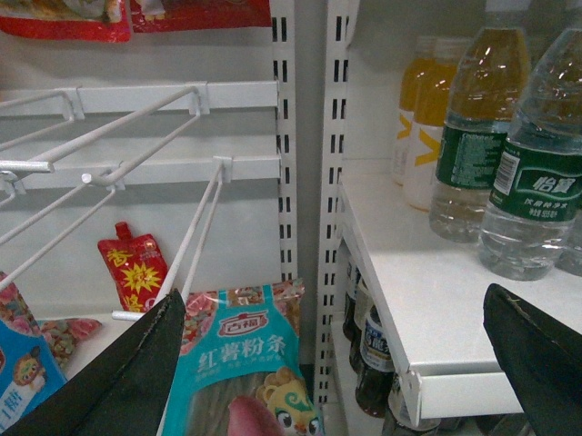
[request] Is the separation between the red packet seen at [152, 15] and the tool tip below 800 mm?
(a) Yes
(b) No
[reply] a
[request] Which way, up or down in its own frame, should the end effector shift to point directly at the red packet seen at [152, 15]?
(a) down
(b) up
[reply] b
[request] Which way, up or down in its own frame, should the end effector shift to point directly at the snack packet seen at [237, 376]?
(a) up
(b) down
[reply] b
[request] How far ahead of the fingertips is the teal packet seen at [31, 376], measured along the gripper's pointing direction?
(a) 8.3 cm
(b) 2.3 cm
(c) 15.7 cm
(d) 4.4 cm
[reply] c
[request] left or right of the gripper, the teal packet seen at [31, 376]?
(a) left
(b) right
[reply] a
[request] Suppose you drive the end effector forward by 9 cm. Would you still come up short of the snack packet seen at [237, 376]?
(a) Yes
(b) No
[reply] a
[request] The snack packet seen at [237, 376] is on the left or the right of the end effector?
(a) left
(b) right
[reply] a
